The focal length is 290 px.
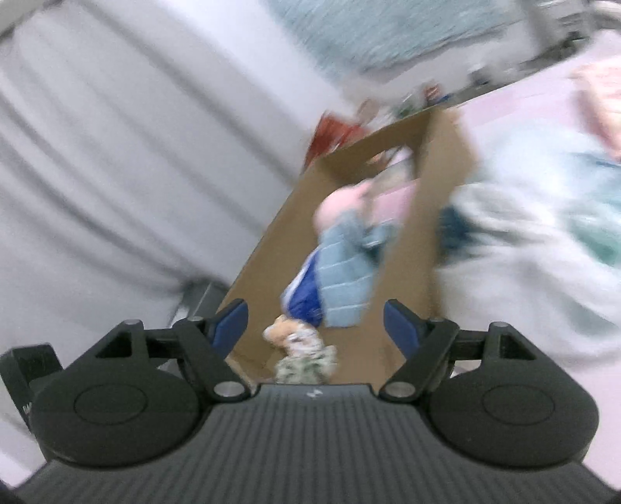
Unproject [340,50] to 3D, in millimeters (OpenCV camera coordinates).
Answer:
(153, -1223, 1486)

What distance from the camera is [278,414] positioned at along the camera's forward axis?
5.3cm

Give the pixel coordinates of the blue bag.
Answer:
(304, 296)

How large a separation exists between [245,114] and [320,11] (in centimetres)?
80.4

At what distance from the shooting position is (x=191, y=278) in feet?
4.371

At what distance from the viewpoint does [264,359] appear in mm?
457

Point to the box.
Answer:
[427, 248]

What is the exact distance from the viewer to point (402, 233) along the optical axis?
0.261m

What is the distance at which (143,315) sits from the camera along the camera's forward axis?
1173 mm

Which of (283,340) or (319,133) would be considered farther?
(319,133)

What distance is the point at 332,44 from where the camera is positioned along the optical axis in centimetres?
147.1

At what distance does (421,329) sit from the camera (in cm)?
9.1

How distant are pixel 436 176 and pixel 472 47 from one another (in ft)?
5.166

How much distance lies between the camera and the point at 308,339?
0.375 metres

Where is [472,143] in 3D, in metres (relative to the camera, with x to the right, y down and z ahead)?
(0.301, -0.202, 0.473)

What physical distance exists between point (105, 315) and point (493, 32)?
2.471m

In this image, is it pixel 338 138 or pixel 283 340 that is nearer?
pixel 283 340

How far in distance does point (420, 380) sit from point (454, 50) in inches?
72.62

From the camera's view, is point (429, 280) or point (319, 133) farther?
point (319, 133)

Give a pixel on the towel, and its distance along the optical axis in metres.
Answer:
(343, 283), 0.398 metres
